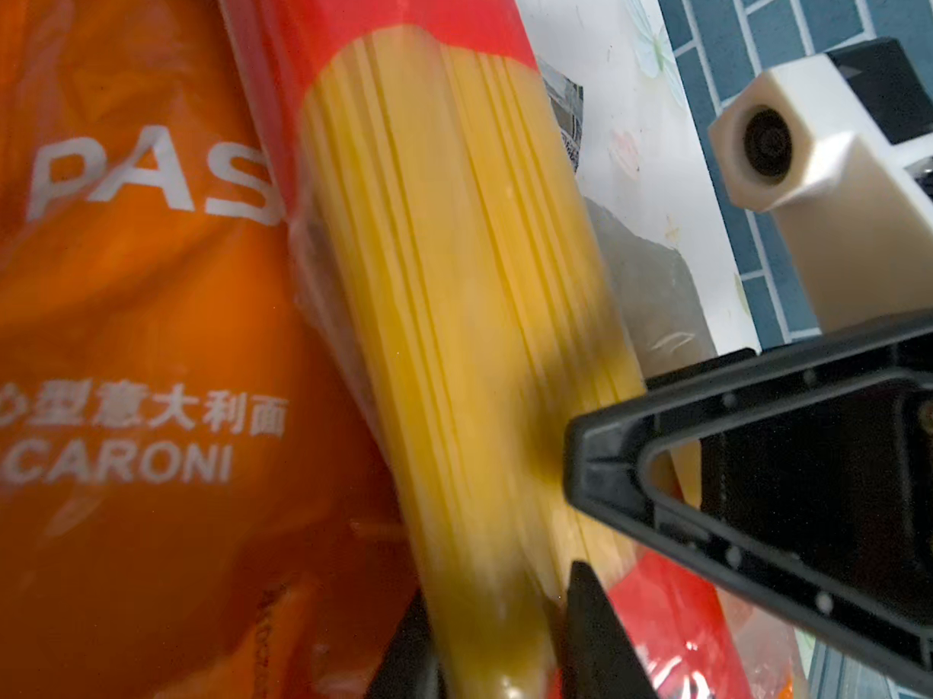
Which way, and how far, should the hand shift sideways to be centered on the orange macaroni bag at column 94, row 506 (cm)? Digits only. Positive means right. -> -5.4
